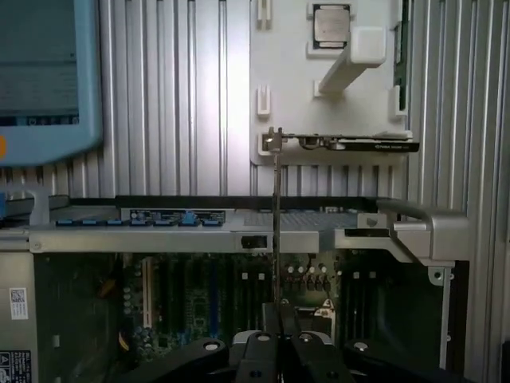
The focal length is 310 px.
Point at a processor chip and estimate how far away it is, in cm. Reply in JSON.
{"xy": [331, 19], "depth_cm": 37.6}
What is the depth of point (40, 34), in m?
0.36
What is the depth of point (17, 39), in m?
0.36
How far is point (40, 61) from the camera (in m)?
0.36
